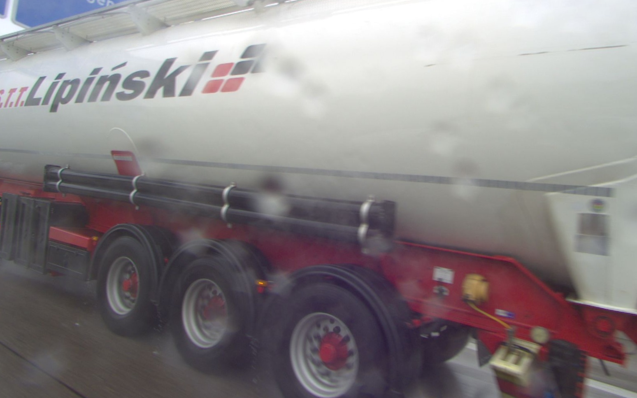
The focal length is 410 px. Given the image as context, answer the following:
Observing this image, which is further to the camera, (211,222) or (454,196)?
(211,222)

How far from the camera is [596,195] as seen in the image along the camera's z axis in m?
2.10

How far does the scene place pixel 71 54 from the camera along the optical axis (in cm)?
582

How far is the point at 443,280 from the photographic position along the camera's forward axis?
9.28 ft

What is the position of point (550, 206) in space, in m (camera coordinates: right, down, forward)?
(1.35, 0.04, 2.26)

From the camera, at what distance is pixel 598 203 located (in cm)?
209

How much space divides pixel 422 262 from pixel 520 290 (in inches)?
26.5

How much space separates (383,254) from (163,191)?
254 centimetres

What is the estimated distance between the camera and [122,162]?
4.90 meters

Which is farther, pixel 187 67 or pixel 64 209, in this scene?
pixel 64 209

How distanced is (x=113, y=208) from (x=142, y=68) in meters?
1.94

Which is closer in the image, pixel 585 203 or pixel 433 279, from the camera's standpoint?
pixel 585 203

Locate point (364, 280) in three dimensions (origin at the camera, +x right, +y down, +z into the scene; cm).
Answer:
(38, 64, 326)

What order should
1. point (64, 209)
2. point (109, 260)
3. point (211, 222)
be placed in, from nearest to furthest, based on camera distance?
point (211, 222) → point (109, 260) → point (64, 209)

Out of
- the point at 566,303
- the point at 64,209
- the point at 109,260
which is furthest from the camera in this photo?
the point at 64,209

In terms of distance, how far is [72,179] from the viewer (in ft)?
19.5

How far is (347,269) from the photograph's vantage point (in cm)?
332

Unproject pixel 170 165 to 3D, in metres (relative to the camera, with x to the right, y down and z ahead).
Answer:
(-1.49, -0.33, 4.31)

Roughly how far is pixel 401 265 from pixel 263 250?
56.1 inches

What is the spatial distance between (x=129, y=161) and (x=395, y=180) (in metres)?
3.37

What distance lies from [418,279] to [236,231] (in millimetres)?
1932

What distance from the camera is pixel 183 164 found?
13.6ft

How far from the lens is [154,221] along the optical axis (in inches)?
195
